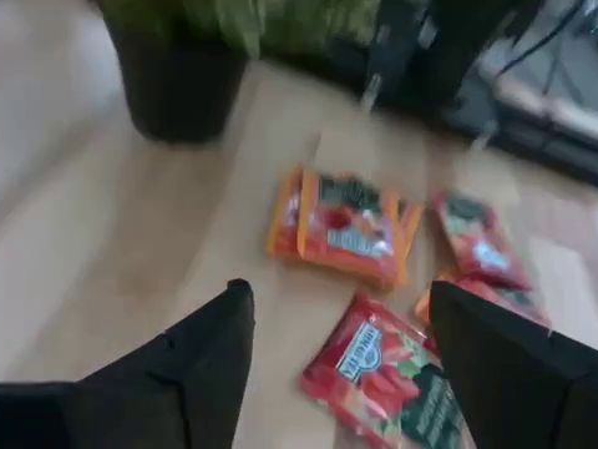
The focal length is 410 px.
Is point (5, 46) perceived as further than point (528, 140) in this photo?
No

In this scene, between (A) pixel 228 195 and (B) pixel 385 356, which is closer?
(B) pixel 385 356

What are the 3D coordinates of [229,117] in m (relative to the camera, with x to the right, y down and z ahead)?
(-0.050, -0.077, 0.293)

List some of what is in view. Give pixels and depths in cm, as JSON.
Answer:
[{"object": "red sachet", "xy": [384, 373], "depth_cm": 19.7}]

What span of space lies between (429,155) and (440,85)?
0.229 feet

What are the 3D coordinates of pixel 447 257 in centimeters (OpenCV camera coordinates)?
(9.8, 2.2, 26.4)

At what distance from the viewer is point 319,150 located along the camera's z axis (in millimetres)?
300

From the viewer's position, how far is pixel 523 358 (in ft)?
0.220

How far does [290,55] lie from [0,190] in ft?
0.821

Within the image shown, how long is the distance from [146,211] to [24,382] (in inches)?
3.84

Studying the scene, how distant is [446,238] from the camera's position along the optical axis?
0.275m

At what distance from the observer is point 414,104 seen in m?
0.349

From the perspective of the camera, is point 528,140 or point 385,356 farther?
point 528,140

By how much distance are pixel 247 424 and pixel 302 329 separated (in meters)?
0.052

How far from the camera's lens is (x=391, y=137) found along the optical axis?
33.6 centimetres

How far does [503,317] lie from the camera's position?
81mm

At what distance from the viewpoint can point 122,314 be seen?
0.182m

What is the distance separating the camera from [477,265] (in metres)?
0.250
